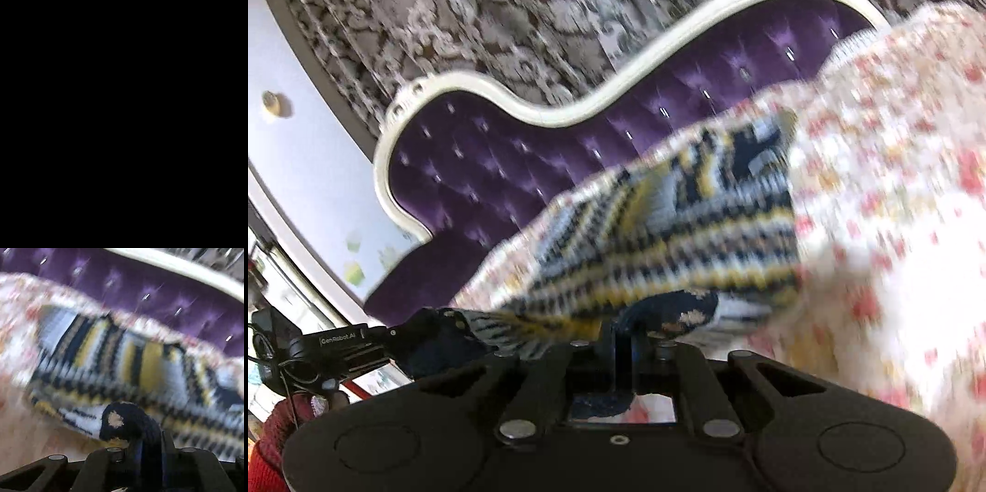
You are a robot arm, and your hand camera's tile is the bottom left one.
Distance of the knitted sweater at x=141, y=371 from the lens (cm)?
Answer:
42.4 cm
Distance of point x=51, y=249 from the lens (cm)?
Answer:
56.6 cm
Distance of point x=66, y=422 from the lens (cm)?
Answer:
28.5 cm
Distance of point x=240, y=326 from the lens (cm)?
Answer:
68.5 cm
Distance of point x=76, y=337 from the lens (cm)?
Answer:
41.6 cm
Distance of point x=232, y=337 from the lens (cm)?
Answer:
70.0 cm
